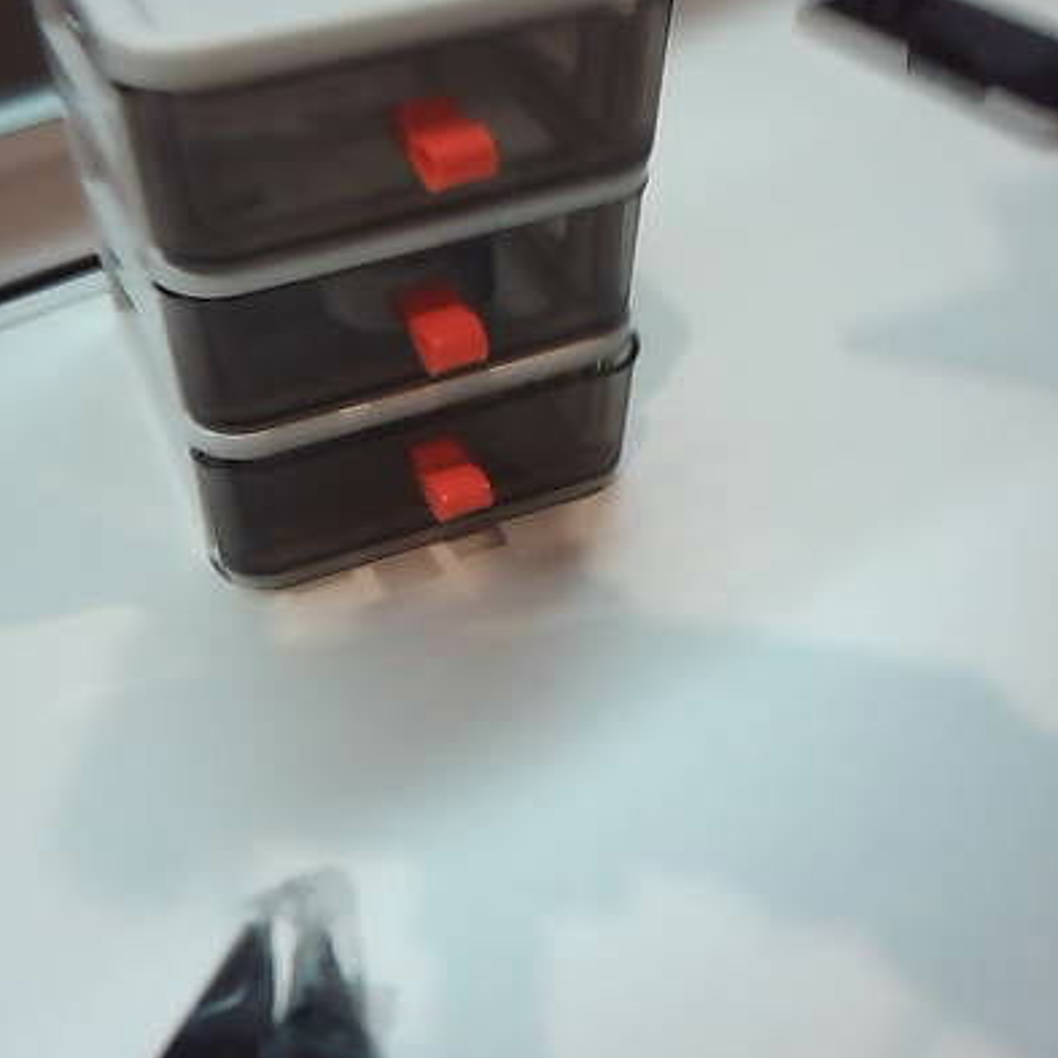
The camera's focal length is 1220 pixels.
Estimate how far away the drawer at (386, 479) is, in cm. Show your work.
Actual size ≈ 12.6 cm
Endpoints: (208, 527), (622, 417)
Apparent size = √((622 − 208)² + (527 − 417)²) = 428 px
Depth = focal length × actual size ÷ apparent size = 1220 × 12.6 ÷ 428 = 35.9 cm
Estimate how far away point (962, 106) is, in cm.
55.2
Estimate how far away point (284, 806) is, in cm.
29.8
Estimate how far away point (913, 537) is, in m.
0.357
